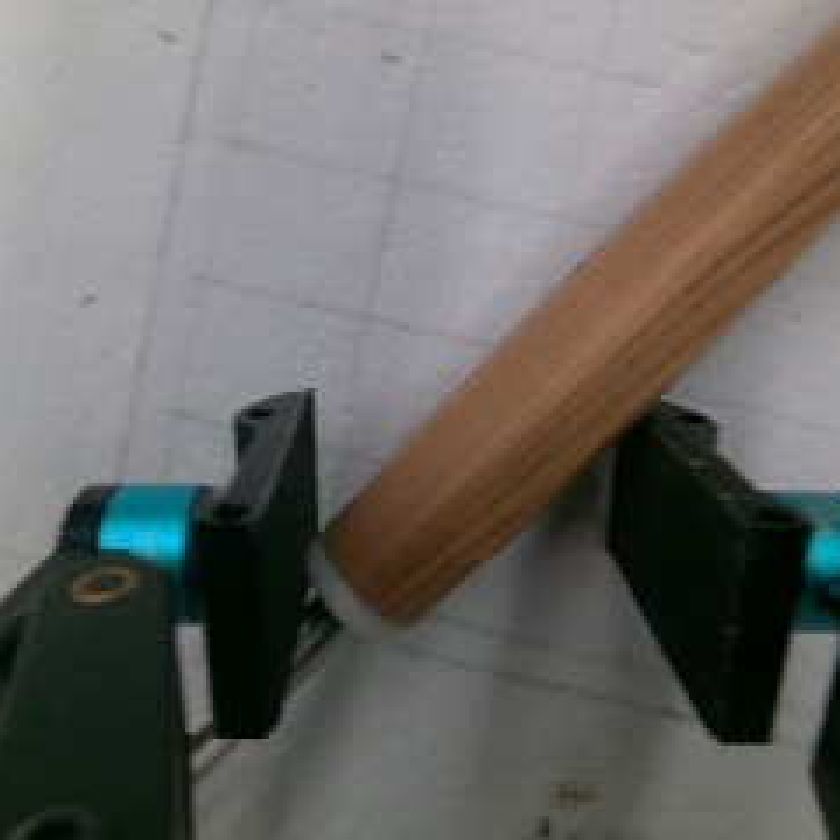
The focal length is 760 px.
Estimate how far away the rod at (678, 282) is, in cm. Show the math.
Real size ≈ 1.7 cm
Edges: (619, 224), (723, 327)
Apparent size = √((723 - 619)² + (327 - 224)²) = 146 px
Depth = focal length × real size / apparent size = 760 × 1.7 / 146 = 8.8 cm
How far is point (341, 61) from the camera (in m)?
0.101
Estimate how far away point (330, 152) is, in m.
0.102
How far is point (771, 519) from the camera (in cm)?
6.4
